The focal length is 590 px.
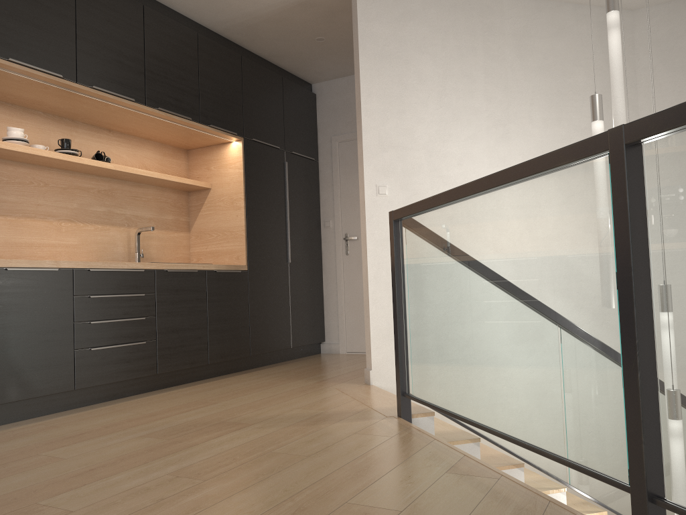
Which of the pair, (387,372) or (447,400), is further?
(387,372)

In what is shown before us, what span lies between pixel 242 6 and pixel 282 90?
117 cm

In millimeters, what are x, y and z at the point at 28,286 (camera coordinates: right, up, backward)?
(-1674, -155, -3161)

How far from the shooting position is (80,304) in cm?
343

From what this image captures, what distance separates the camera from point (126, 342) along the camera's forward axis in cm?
371

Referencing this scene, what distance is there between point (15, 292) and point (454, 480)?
8.00 feet

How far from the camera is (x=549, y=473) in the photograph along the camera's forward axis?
10.1 feet

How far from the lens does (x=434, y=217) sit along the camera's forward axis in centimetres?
250

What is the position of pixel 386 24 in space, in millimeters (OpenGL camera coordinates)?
(297, 1575, -4020)

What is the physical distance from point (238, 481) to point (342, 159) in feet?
13.8

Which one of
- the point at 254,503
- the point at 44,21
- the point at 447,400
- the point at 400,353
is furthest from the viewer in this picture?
the point at 44,21

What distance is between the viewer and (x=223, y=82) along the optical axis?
470 cm

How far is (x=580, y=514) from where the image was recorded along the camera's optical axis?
62.9 inches

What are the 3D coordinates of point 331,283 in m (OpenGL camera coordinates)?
(-0.12, -0.26, -5.84)

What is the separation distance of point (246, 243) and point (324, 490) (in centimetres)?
317

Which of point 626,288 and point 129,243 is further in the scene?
point 129,243

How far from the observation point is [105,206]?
171 inches

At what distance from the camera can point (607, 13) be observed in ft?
9.69

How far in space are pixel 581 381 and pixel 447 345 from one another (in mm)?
815

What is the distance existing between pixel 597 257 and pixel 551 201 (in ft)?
0.82

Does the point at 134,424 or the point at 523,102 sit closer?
the point at 134,424

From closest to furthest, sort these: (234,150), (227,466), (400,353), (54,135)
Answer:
(227,466), (400,353), (54,135), (234,150)

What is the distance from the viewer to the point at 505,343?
1998 millimetres
